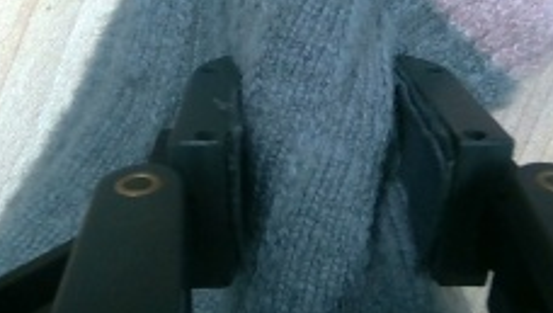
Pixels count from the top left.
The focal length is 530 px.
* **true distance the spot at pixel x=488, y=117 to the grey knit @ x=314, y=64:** 30 millimetres
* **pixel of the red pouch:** red pouch not found
